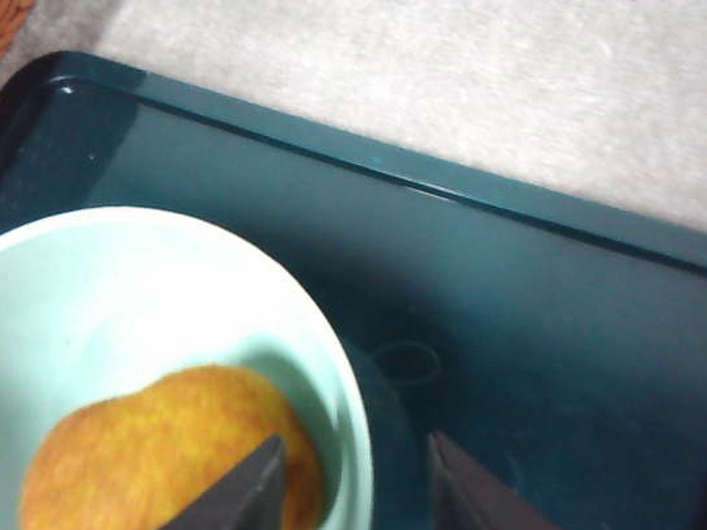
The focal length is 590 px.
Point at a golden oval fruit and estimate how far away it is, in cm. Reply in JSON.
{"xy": [148, 473], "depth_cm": 12.9}
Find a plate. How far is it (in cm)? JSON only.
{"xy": [553, 340], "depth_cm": 16.6}
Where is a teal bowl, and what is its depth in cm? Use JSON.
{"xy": [83, 301], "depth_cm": 16.1}
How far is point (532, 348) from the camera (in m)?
0.167
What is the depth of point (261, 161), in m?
0.194
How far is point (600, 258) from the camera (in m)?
0.170
